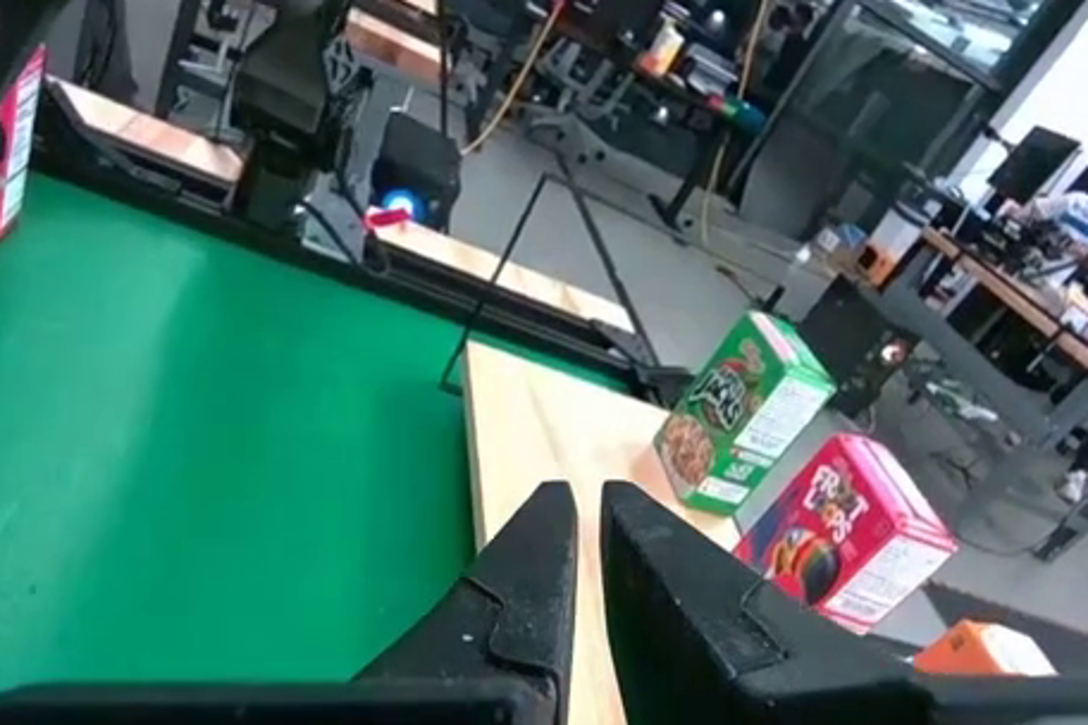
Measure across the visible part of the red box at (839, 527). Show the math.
True size: about 8.2 cm
Opposite edges: (790, 483), (912, 593)
Size in the image = sqrt((912 - 790)^2 + (593 - 483)^2) = 164 px
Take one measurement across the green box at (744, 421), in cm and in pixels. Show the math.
True size: about 7.6 cm
Opposite edges: (695, 381), (782, 452)
Size in the image = sqrt((782 - 695)^2 + (452 - 381)^2) = 112 px
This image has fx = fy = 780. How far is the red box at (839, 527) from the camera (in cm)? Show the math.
Depth = focal length * true size / size in the image = 780 * 8.2 / 164 = 39.0 cm
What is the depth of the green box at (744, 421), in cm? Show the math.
Depth = focal length * true size / size in the image = 780 * 7.6 / 112 = 52.9 cm
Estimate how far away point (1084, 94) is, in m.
3.982
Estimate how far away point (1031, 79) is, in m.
4.341
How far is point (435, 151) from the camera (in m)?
2.134
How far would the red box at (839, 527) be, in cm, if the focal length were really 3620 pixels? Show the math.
Depth = focal length * true size / size in the image = 3620 * 8.2 / 164 = 181.0 cm
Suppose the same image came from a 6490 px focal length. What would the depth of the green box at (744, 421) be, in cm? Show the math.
Depth = focal length * true size / size in the image = 6490 * 7.6 / 112 = 440.4 cm
